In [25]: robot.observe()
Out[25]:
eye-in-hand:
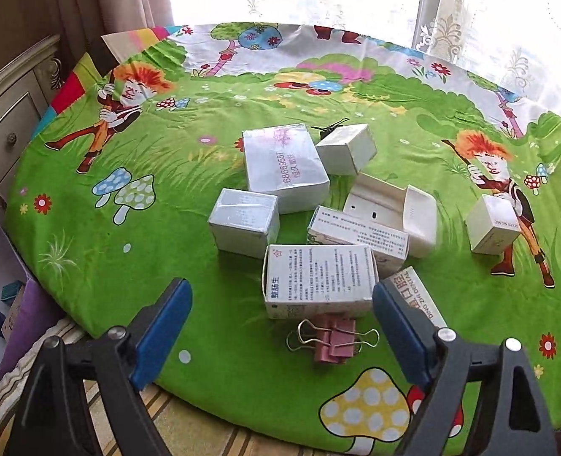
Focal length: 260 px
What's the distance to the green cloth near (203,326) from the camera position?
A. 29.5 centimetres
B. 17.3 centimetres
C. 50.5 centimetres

B.

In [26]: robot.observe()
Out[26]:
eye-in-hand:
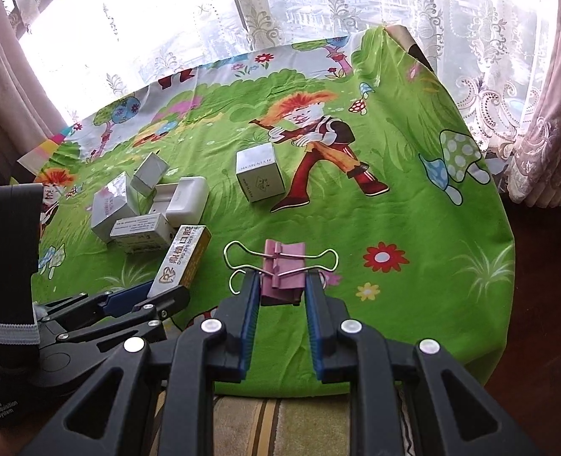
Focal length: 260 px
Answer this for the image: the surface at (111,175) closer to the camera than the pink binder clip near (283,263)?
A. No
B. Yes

A.

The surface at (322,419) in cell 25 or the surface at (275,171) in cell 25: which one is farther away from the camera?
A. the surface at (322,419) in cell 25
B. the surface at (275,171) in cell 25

B.

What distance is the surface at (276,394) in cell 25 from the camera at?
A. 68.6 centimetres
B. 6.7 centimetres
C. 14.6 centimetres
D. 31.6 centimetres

C.

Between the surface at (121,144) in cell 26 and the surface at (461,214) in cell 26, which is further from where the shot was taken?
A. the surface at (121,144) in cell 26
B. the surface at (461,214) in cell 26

A.

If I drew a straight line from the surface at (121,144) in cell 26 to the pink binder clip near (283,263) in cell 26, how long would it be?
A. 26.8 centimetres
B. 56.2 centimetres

B.

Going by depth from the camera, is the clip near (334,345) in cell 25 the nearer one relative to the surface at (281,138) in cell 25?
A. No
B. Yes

B.

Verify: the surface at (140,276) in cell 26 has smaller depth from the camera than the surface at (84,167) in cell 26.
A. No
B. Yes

B.

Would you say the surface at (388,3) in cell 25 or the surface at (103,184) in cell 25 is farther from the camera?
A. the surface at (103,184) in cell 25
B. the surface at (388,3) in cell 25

B.

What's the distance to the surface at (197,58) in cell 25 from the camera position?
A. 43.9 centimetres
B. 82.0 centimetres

A.

